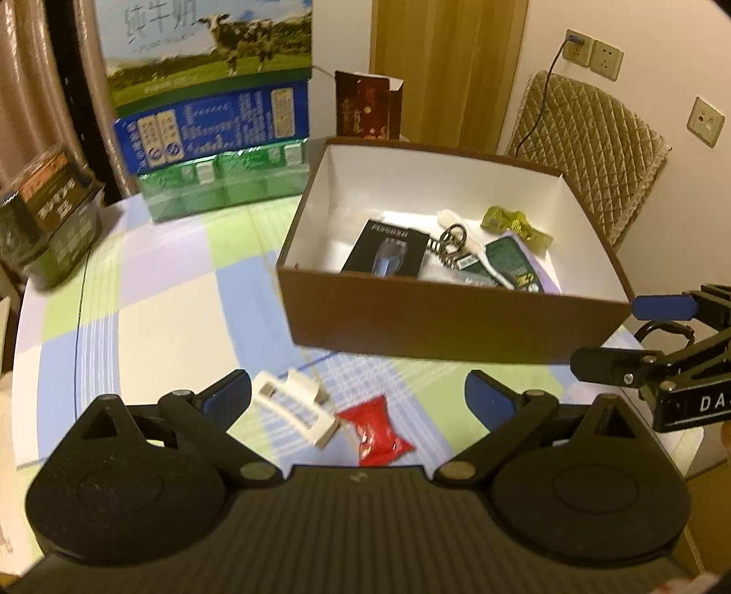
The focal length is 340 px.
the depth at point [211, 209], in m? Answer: around 0.478 m
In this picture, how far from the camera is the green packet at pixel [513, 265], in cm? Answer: around 38.7 cm
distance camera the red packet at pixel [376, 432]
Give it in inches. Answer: around 10.5 in
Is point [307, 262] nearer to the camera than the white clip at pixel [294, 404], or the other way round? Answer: the white clip at pixel [294, 404]
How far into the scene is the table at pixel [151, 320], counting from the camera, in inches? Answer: around 13.9 in
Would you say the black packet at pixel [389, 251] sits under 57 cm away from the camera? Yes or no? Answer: yes
